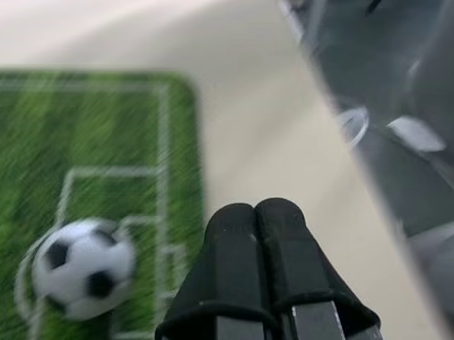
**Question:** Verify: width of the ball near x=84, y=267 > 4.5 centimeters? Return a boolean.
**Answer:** False

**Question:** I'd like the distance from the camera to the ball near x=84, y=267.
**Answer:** 0.102 meters from the camera.

